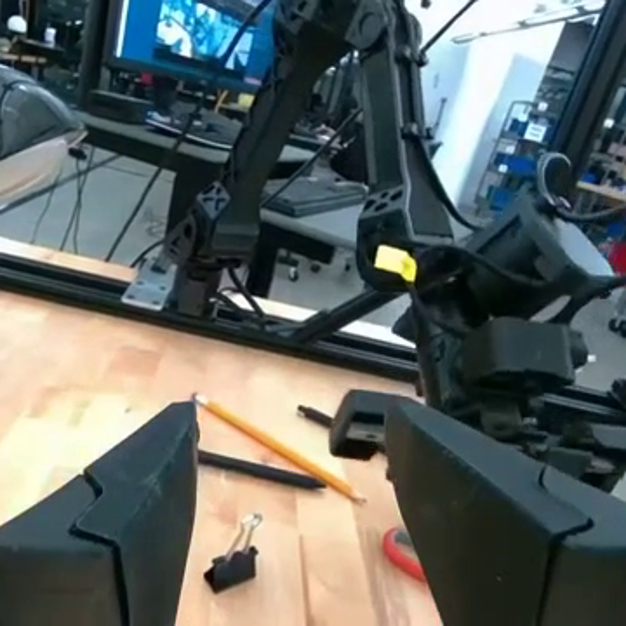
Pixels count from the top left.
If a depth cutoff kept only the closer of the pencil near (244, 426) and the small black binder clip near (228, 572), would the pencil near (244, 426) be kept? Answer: no
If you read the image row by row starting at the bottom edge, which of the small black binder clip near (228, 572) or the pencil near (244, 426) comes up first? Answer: the small black binder clip
